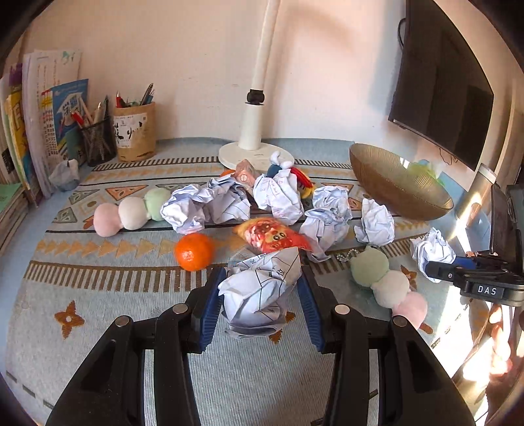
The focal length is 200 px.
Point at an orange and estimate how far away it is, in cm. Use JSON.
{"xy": [193, 250], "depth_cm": 17.2}
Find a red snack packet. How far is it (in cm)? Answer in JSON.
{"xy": [266, 234], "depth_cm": 20.1}
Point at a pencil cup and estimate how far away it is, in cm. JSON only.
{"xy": [133, 123], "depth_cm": 30.1}
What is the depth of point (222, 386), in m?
0.108
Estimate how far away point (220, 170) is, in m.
0.355
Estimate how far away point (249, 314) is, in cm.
8.6
